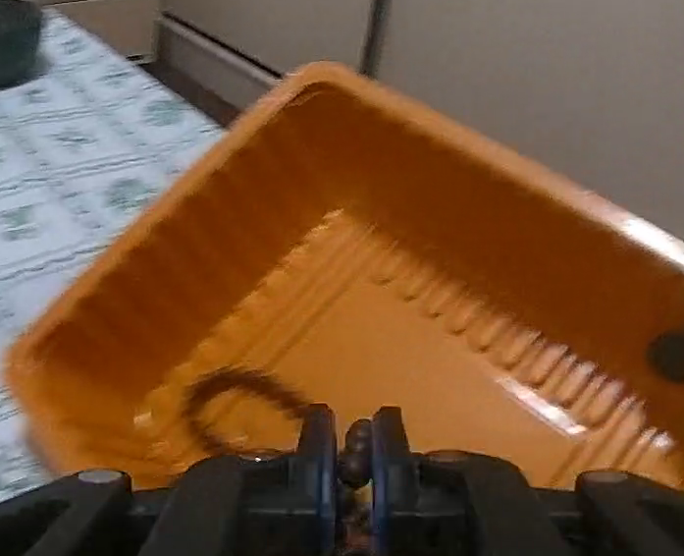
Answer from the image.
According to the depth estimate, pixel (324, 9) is 155.1 cm from the camera.
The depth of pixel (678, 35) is 101.0 cm.
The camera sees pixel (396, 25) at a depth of 143.1 cm.
